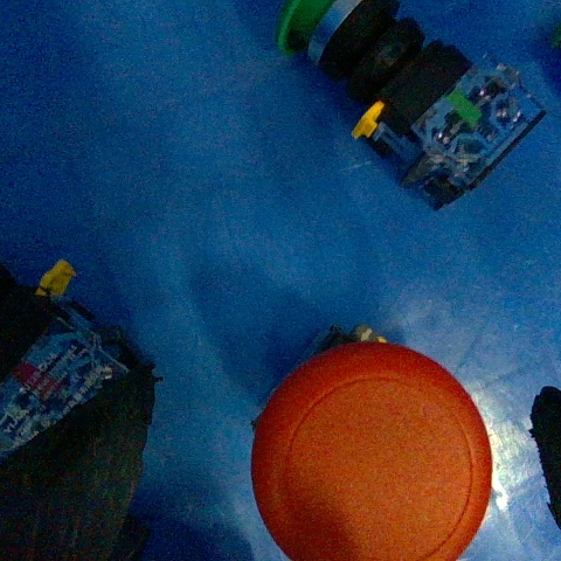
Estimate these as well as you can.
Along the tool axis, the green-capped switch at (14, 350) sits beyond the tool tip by 0.6 inches.
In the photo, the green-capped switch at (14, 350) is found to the left of the gripper.
